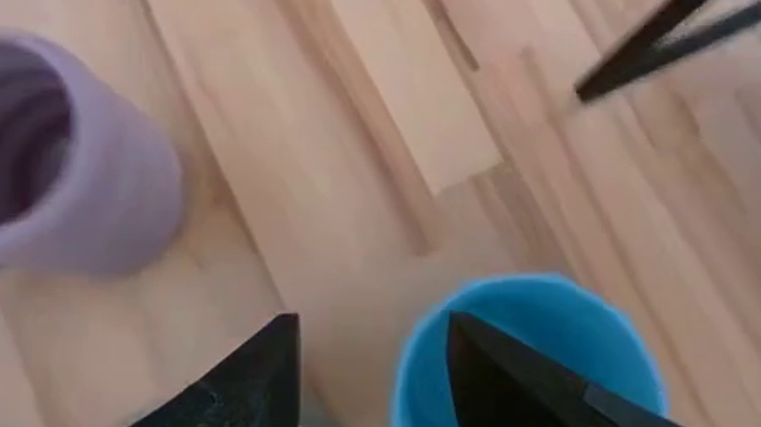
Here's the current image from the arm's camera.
What's the straight-line gap from fingertip to the cup @ 29,166? In mm, please.
From the fingertips, the distance to the cup @ 29,166 comes to 212 millimeters.
